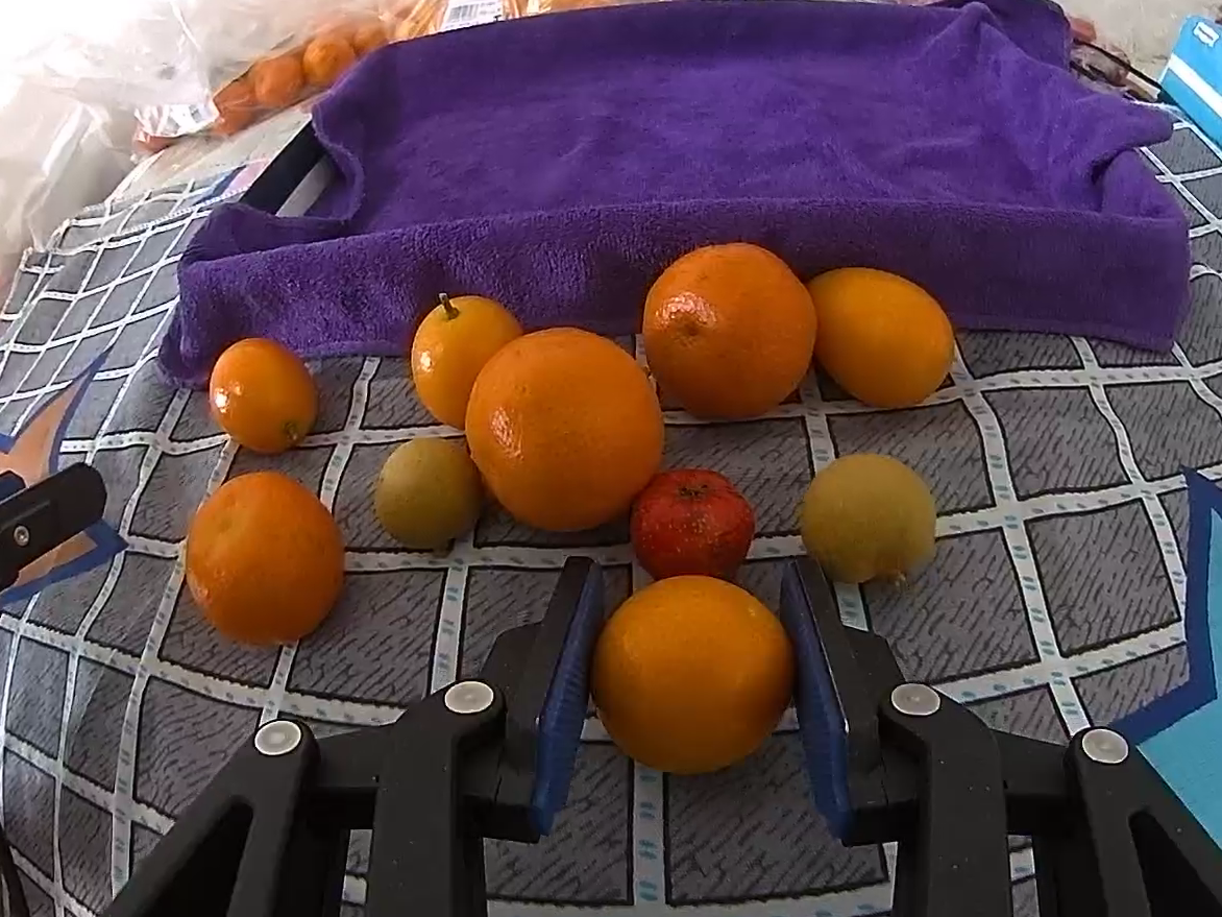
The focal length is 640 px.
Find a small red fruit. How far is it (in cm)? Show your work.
Location: (693, 525)
Opposite edges: (631, 523), (754, 524)
Span in pixels = √((754 - 631)² + (524 - 523)²) = 123 px
Actual span ≈ 2.4 cm
Distance = focal length × actual span / span in pixels = 640 × 2.4 / 123 = 12.5 cm
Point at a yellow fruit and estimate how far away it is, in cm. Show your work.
Location: (885, 337)
Opposite edges: (877, 270), (890, 407)
Span in pixels = √((890 - 877)² + (407 - 270)²) = 138 px
Actual span ≈ 3.4 cm
Distance = focal length × actual span / span in pixels = 640 × 3.4 / 138 = 15.8 cm
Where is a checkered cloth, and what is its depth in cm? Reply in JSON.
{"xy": [688, 916], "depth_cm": 8.3}
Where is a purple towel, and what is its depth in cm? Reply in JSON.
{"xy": [543, 163], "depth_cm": 23.7}
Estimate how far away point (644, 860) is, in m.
0.091
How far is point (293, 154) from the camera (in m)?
0.218
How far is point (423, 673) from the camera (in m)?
0.118
